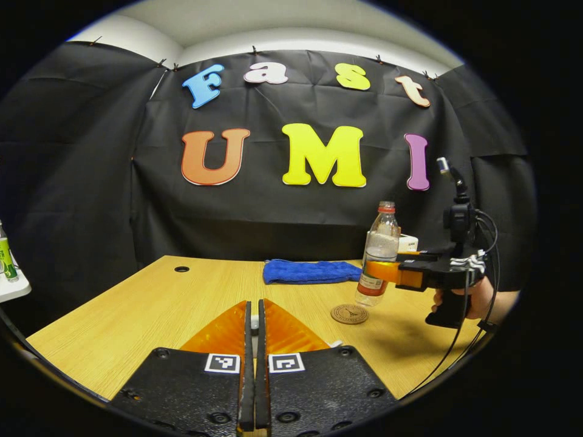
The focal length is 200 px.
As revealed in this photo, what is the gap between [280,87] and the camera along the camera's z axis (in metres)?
0.74

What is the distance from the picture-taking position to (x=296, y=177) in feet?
2.46

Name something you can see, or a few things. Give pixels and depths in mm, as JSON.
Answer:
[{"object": "small round brown coaster", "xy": [349, 313], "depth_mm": 394}, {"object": "light wooden table", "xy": [161, 309], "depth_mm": 314}]

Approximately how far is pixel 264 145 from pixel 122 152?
0.67 meters

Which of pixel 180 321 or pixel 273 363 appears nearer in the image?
pixel 273 363

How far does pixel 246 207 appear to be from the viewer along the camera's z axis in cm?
73.3

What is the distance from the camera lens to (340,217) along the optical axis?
755mm

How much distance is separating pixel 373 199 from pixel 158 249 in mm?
980

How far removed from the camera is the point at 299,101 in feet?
2.43

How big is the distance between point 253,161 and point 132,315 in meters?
0.73

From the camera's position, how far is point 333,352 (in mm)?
68

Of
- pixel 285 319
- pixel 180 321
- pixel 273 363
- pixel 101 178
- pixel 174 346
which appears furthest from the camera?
pixel 101 178

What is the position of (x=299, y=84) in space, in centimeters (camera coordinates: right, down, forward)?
(7.8, -74.6, 73.9)

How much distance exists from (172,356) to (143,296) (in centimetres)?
45.2

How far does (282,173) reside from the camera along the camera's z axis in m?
0.75

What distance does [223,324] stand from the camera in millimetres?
100

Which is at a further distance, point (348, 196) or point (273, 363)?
point (348, 196)

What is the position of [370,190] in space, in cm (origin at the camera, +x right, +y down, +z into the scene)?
(33.2, -13.1, 75.3)
